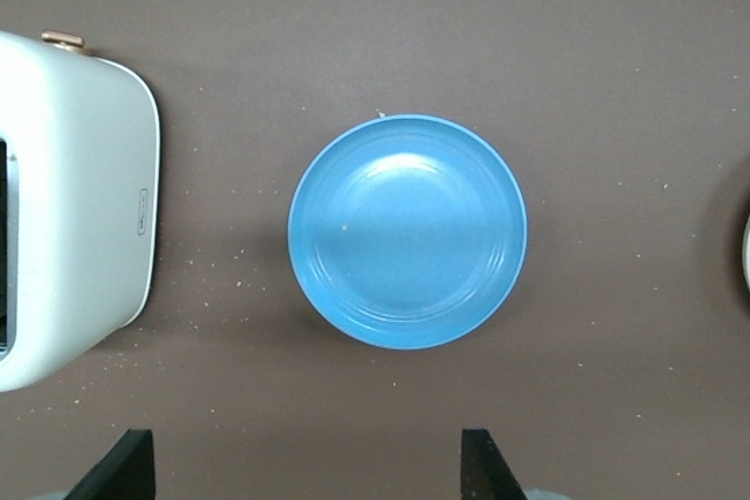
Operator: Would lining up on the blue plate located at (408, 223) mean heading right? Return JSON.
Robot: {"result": true}
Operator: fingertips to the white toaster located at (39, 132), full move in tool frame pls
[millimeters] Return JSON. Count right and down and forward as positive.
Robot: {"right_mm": -162, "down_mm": -113, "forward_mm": 139}
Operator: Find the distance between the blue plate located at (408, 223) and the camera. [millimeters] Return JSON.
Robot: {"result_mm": 452}
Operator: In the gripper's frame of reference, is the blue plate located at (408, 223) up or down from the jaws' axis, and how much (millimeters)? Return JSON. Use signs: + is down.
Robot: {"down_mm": -54}
